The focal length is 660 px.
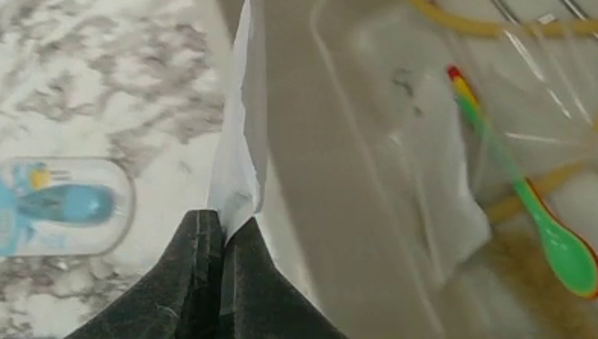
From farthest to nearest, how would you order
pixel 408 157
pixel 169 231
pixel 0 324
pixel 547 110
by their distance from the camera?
pixel 0 324 → pixel 169 231 → pixel 408 157 → pixel 547 110

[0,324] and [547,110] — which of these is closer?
[547,110]

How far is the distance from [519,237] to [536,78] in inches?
3.30

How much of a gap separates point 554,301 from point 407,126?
0.383 feet

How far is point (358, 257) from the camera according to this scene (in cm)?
28.2

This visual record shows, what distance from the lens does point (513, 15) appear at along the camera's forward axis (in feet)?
1.191

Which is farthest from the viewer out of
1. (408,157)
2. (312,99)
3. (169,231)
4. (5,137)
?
(5,137)

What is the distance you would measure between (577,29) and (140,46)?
300mm

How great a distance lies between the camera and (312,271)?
24.5cm

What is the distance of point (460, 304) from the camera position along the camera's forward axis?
1.114 feet

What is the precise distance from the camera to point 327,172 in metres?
0.298

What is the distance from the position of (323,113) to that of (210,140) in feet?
0.450

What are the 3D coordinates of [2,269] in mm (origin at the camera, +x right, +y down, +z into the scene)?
(-239, 81, 517)

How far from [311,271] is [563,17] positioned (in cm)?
21.0

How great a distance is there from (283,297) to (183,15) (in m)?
0.413

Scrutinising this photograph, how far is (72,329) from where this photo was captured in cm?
47.3

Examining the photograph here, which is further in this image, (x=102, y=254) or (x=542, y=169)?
(x=102, y=254)

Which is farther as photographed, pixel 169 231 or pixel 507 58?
pixel 169 231

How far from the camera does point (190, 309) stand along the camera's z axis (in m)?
0.090

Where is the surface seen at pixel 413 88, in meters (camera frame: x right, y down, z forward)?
(0.065, -0.047, 0.384)

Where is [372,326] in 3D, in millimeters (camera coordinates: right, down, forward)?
(28, 61, 263)

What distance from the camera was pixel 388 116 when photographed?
386mm

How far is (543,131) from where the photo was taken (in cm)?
34.5
